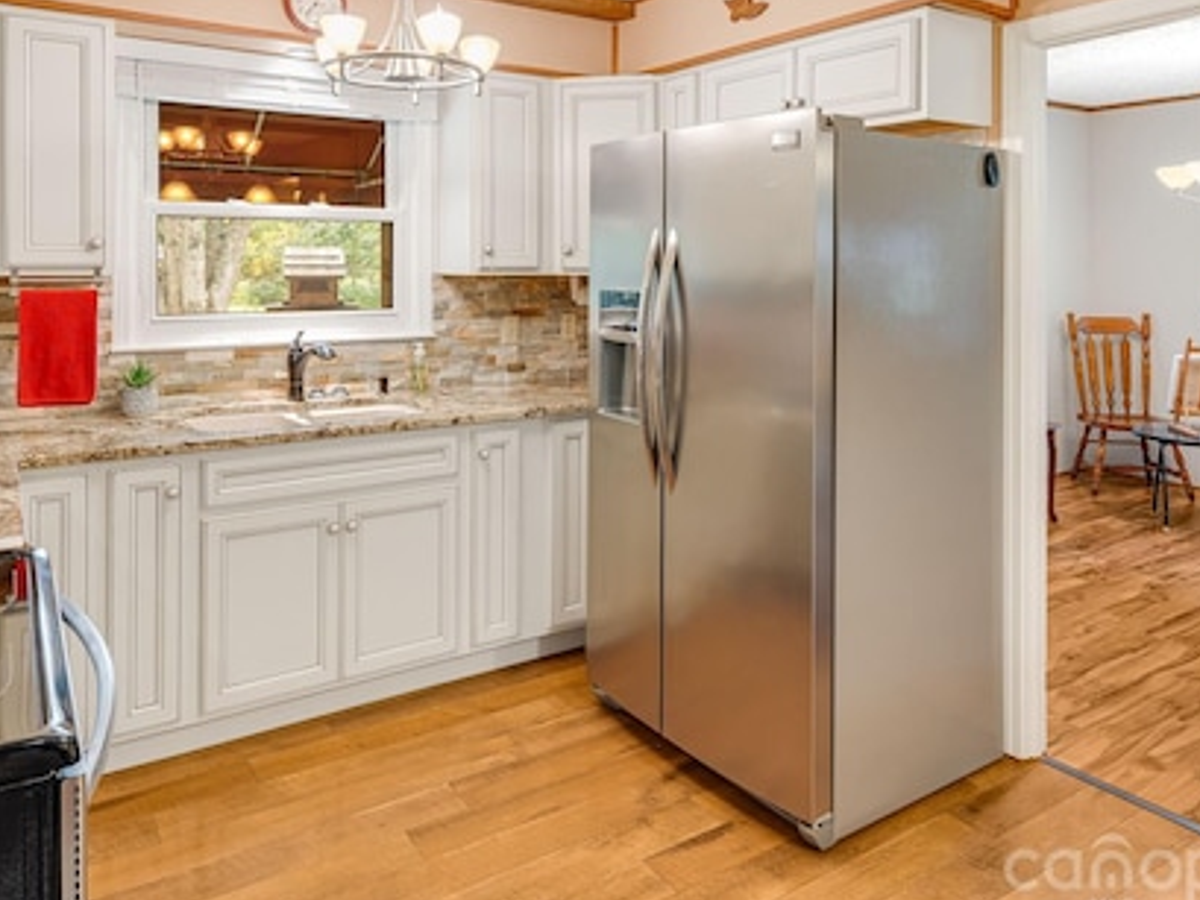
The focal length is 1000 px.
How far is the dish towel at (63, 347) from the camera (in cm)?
288.3
